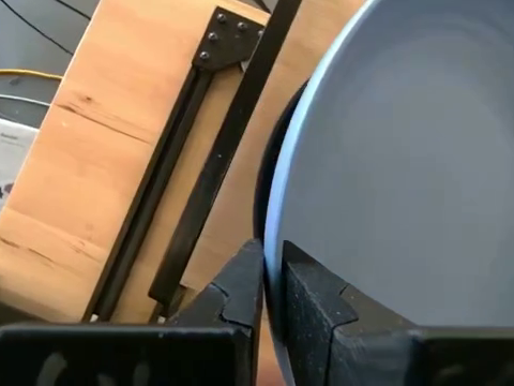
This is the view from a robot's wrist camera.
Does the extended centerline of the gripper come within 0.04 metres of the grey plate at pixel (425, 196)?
no

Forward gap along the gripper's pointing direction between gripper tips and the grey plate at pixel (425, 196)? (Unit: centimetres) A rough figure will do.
around 4 centimetres

